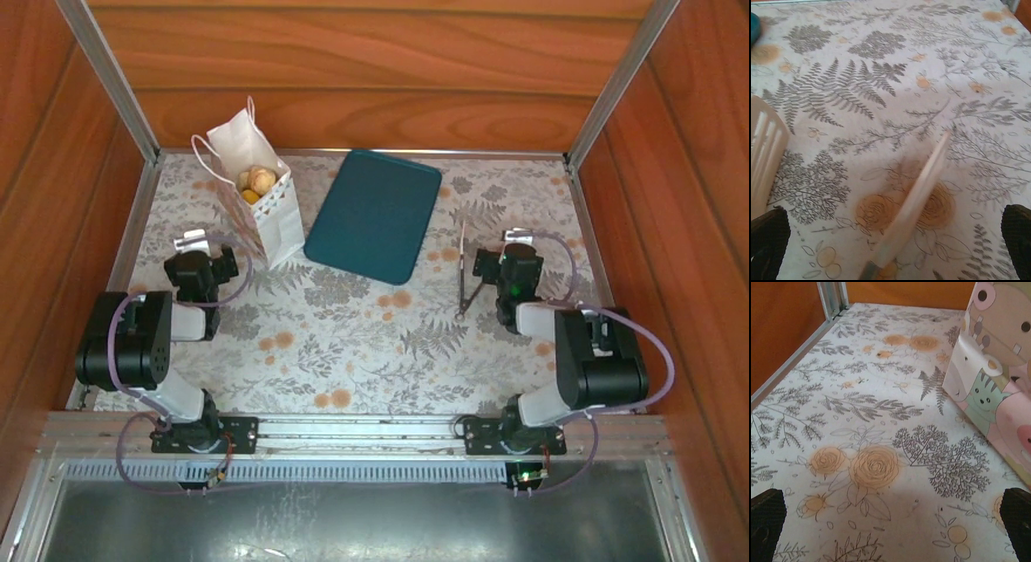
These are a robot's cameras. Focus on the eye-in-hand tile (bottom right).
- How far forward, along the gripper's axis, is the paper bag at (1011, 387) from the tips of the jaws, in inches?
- Roughly 2.8 inches.
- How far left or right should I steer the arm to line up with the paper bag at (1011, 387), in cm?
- 7.8 centimetres to the right.
